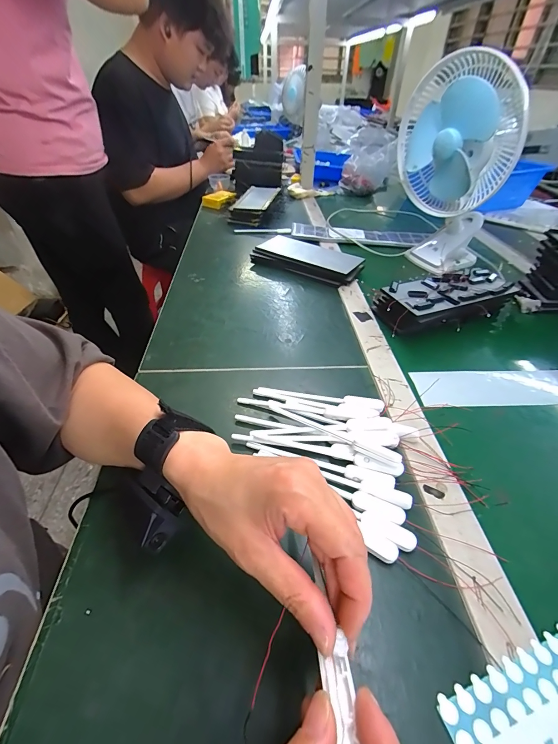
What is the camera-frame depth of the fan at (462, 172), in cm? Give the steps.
Edge pixels: (501, 51), (411, 262)
Physical size across the line of sight ≈ 42.0 cm
Size in the image = √((501 − 411)² + (262 − 51)²) = 229 px
Focal length ≈ 330 px
Depth = focal length × physical size ÷ size in the image = 330 × 42.0 ÷ 229 = 60.5 cm
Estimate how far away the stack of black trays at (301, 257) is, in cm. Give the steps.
Edge pixels: (256, 246), (357, 275)
Physical size across the line of sight ≈ 20.8 cm
Size in the image = √((357 − 256)² + (275 − 246)²) = 105 px
Depth = focal length × physical size ÷ size in the image = 330 × 20.8 ÷ 105 = 65.4 cm
